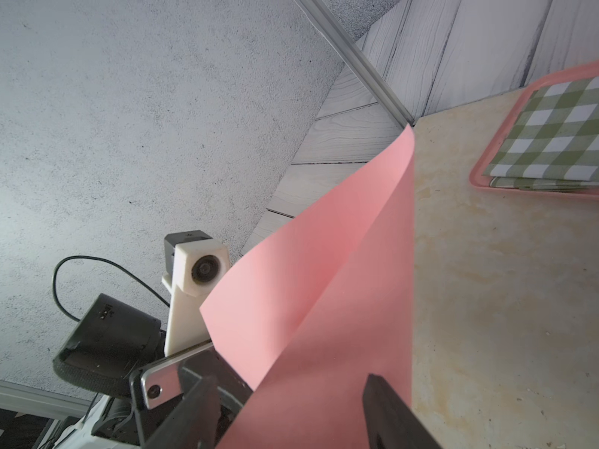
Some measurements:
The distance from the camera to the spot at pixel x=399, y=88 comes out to 27.2 in.
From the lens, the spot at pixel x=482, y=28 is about 19.5 in away.
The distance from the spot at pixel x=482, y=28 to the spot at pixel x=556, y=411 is 22.6 in.
